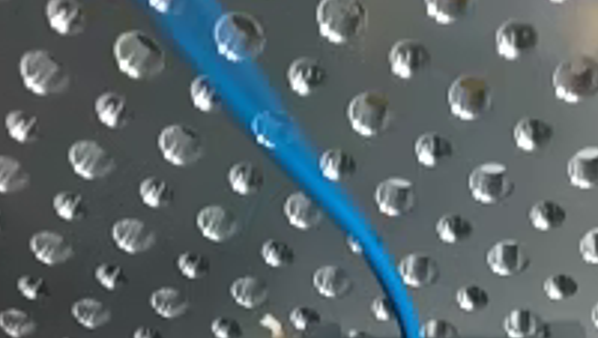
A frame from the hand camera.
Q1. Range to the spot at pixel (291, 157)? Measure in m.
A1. roughly 0.182 m

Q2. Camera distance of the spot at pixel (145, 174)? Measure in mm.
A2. roughly 195 mm

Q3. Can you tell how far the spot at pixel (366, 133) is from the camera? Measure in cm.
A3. roughly 18.0 cm

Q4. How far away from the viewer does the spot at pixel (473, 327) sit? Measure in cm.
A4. roughly 20.3 cm

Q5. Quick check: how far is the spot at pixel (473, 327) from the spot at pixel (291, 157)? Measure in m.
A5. roughly 0.061 m

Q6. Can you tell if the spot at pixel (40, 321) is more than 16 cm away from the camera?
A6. yes

